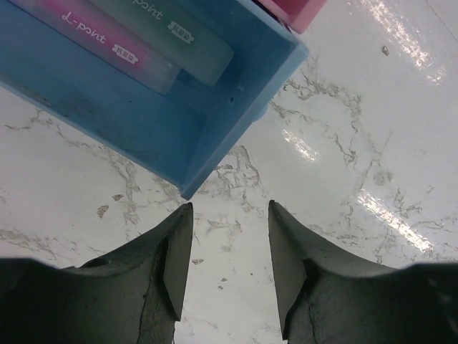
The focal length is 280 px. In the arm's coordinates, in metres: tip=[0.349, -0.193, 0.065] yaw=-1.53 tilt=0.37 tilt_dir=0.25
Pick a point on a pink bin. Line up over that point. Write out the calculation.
Pink bin: at (298, 13)
Going straight down, the gripper lands at: (236, 162)
Error right in the image ≈ 0.024 m
Error up in the image ≈ 0.089 m
Image right, in the arm's axes = (cos(yaw), sin(yaw)) = (cos(-1.53), sin(-1.53)) = (0.041, -0.999)
Image up, in the arm's axes = (-sin(yaw), cos(yaw)) = (0.999, 0.041)
Move = error right * image right + error up * image up = 0.024 * (0.041, -0.999) + 0.089 * (0.999, 0.041) = (0.090, -0.020) m
Target = tip + move = (0.349, -0.193) + (0.090, -0.020) = (0.439, -0.213) m
Distance to move = sqrt(0.090^2 + (-0.020)^2) = 0.092 m
Lined up to begin with (within 0.02 m)? 0.092 >= 0.02, so no
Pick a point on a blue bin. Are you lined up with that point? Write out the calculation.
Blue bin: at (177, 134)
Going straight down, the gripper lands at: (236, 162)
Error right in the image ≈ -0.028 m
Error up in the image ≈ 0.036 m
Image right, in the arm's axes = (cos(yaw), sin(yaw)) = (cos(-1.53), sin(-1.53)) = (0.041, -0.999)
Image up, in the arm's axes = (-sin(yaw), cos(yaw)) = (0.999, 0.041)
Move = error right * image right + error up * image up = -0.028 * (0.041, -0.999) + 0.036 * (0.999, 0.041) = (0.035, 0.029) m
Target = tip + move = (0.349, -0.193) + (0.035, 0.029) = (0.384, -0.164) m
Distance to move = sqrt(0.035^2 + 0.029^2) = 0.045 m
Lined up (within 0.02 m)? 0.045 >= 0.02, so no
